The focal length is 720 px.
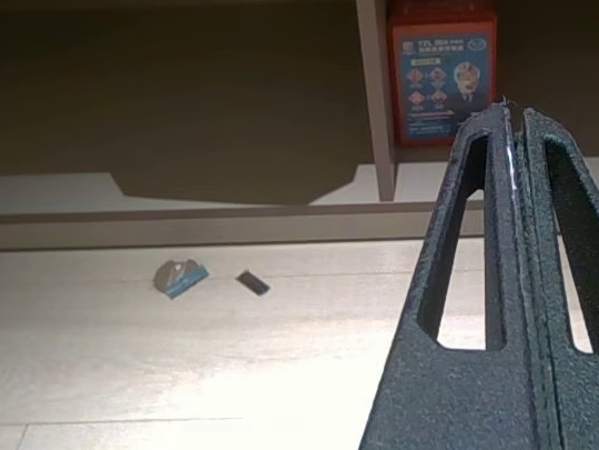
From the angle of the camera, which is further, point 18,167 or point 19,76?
point 19,76

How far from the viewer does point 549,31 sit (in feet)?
3.669

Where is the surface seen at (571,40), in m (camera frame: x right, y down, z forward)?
(0.442, -0.300, 1.097)

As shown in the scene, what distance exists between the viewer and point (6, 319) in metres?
1.012

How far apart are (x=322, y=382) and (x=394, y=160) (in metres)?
0.286

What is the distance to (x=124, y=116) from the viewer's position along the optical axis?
1.135 metres

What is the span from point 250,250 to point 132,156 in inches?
8.67

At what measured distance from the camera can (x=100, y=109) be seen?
1.156 meters

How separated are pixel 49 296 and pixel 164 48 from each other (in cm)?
44.6

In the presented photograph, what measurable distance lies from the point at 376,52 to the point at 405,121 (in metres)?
0.208

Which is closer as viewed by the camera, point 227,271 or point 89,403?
point 89,403

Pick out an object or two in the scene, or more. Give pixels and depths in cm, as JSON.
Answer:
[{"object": "pale floor", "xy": [69, 378], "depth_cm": 93.5}]

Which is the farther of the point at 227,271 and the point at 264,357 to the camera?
the point at 227,271

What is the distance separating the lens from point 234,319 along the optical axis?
950 millimetres

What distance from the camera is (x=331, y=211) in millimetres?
960

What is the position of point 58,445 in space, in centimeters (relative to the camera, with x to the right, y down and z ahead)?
(-25.6, 23.9, 87.9)

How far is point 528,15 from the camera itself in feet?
3.798

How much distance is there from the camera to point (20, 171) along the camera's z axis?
3.582ft
